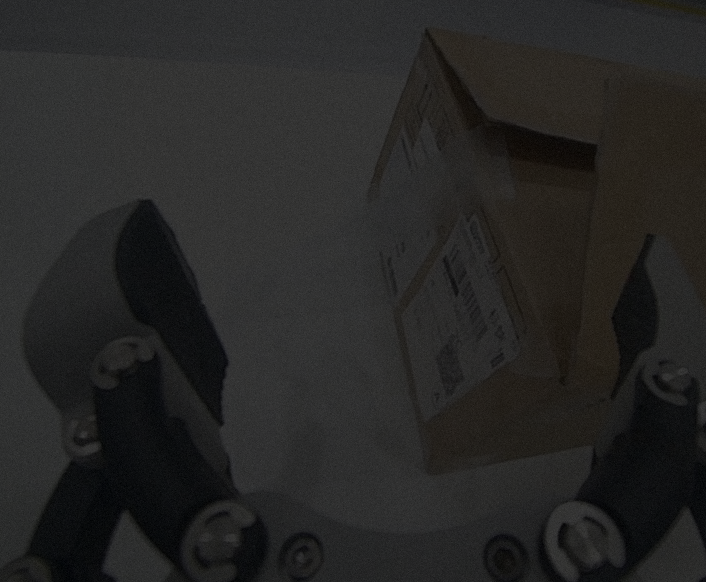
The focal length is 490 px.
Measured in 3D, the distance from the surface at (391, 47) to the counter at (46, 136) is 157.4 centimeters.
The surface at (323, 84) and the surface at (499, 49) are 24.0 centimeters apart.
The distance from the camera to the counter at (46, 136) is 38.7 centimeters.
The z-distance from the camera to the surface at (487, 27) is 195.1 centimeters.
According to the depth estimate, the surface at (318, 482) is 30.8 centimeters from the camera.
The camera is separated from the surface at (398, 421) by 33.6 centimeters.
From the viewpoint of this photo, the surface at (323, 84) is 49.1 centimeters away.
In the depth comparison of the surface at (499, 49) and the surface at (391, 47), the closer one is the surface at (499, 49).
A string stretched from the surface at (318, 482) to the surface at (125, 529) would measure 10.3 centimeters.
